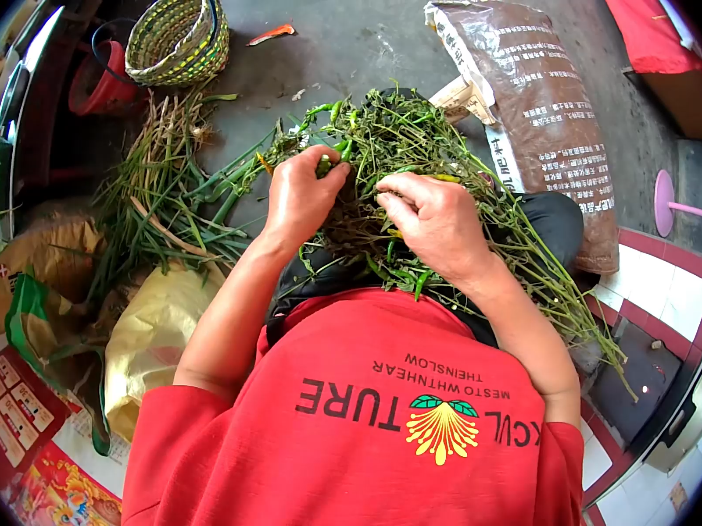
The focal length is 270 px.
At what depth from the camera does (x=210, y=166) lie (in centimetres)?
71.6

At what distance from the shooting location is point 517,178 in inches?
22.12

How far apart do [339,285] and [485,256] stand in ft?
0.62

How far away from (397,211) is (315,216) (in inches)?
2.99

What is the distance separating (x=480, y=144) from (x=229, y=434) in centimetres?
90.3

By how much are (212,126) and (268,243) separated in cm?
68.4

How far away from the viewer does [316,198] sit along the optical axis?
0.797ft

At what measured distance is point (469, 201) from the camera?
0.21 m

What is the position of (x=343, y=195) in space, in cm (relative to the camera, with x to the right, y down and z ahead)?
(-0.8, -7.7, 30.4)

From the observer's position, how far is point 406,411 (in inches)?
6.62

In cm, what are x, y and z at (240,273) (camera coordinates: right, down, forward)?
(-10.5, 1.0, 24.4)

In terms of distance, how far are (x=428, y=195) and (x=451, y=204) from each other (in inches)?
0.77

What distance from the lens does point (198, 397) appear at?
0.667 feet

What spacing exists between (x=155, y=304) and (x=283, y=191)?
1.893ft

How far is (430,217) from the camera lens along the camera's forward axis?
0.680 feet

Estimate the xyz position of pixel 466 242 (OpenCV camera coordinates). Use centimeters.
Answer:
(9.3, -1.7, 20.4)

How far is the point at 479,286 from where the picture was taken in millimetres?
212

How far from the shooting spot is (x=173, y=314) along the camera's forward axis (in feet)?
1.87
